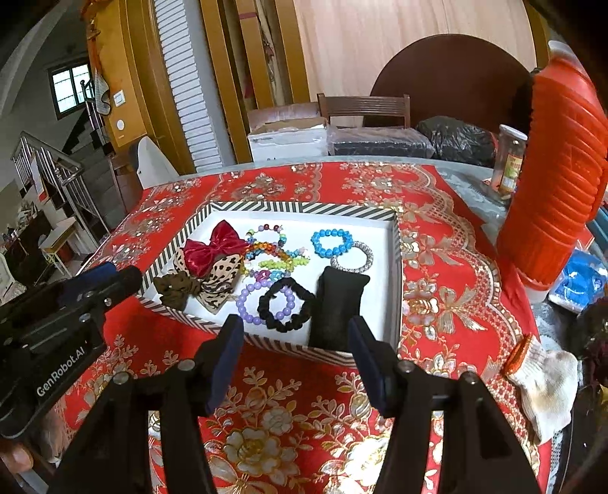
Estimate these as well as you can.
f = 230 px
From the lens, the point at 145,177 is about 104 centimetres away.
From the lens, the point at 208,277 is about 29 centimetres away.
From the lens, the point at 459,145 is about 58 centimetres away.
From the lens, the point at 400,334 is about 18 centimetres away.
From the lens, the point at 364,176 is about 49 centimetres away.
